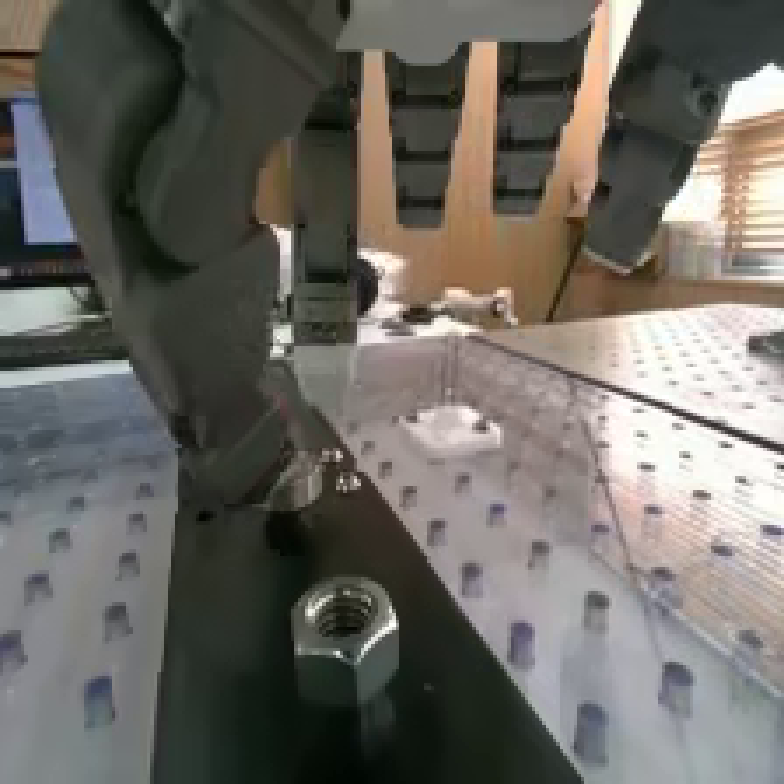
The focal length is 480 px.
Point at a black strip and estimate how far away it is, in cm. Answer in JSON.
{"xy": [439, 701], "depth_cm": 9.3}
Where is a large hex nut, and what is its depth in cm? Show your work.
Pixel: (344, 645)
Edge pixels: (292, 640), (397, 640)
Apparent span = 397 - 292 = 105 px
Physical span ~ 1.8 cm
Depth = focal length * physical span / apparent span = 480 * 1.8 / 105 = 8.2 cm
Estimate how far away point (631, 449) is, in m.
0.216
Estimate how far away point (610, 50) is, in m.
3.064
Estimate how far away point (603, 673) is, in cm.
10.8
